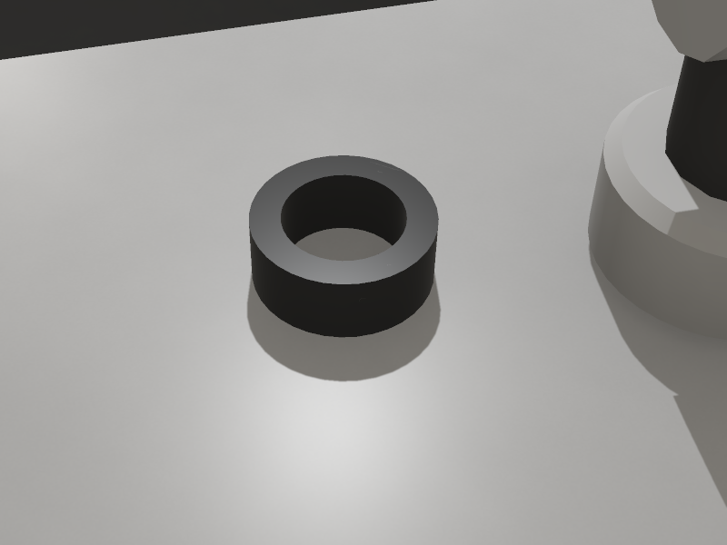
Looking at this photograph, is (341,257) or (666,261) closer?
(666,261)

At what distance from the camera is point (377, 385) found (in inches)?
12.09

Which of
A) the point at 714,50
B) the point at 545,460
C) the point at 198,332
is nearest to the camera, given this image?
the point at 714,50

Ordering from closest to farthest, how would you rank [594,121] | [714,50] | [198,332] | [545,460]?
[714,50], [545,460], [198,332], [594,121]

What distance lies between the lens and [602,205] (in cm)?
32.3

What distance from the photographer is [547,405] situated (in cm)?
30.4

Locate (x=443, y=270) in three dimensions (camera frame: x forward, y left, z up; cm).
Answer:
(33.5, -2.1, 0.1)

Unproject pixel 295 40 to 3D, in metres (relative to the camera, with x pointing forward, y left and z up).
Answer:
(0.407, 0.022, 0.074)

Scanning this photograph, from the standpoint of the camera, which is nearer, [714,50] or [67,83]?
[714,50]

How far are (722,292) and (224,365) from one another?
12.2cm

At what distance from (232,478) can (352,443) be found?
29 millimetres

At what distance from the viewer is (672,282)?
30.9 centimetres

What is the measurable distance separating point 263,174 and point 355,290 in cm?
6.9

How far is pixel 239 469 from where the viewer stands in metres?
0.289

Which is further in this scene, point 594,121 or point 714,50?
point 594,121

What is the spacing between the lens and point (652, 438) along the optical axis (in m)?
0.298

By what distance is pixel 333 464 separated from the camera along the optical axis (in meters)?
0.290

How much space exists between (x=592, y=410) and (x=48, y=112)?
0.185 meters

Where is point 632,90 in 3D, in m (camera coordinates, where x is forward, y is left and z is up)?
(0.392, -0.083, 0.056)

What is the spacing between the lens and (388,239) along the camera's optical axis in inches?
13.44

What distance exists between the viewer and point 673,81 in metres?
0.396

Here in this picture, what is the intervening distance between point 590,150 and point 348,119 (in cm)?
7.2
